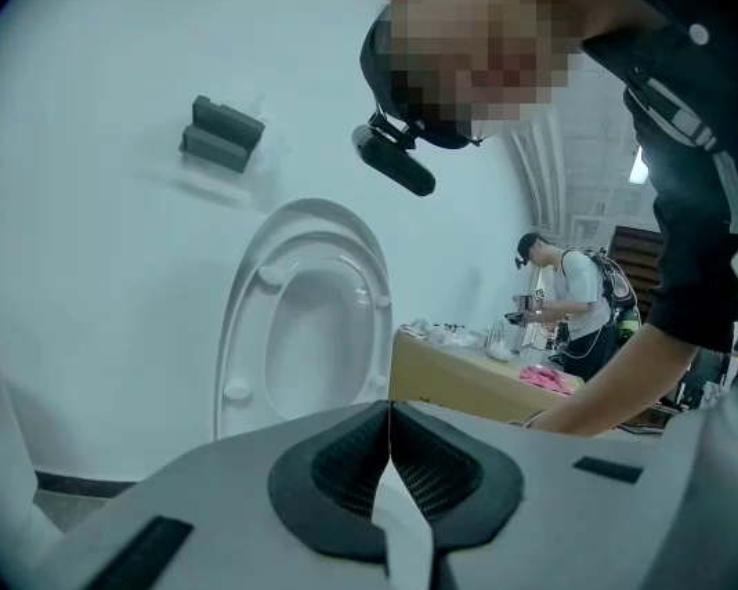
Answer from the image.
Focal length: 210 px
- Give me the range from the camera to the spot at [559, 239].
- 3.28 metres
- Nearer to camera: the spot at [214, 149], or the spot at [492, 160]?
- the spot at [214, 149]
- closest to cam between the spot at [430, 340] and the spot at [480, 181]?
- the spot at [430, 340]
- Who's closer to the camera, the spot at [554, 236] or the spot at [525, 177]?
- the spot at [525, 177]
